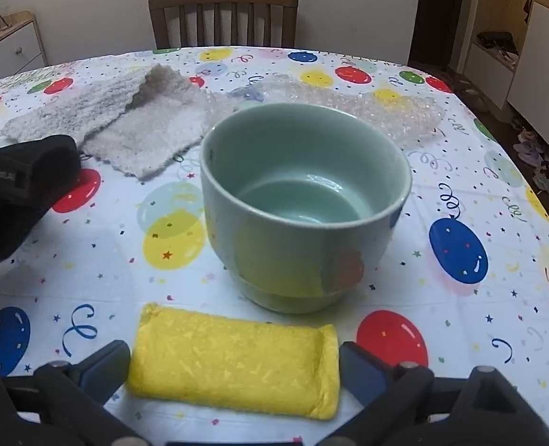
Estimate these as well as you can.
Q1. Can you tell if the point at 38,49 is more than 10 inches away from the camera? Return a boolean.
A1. True

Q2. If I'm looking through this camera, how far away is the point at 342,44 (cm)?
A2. 107 centimetres

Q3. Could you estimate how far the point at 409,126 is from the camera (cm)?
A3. 30 centimetres

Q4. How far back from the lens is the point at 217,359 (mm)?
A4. 135 millimetres

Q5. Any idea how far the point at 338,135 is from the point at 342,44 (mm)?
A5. 1074 millimetres

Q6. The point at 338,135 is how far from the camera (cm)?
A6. 17 centimetres

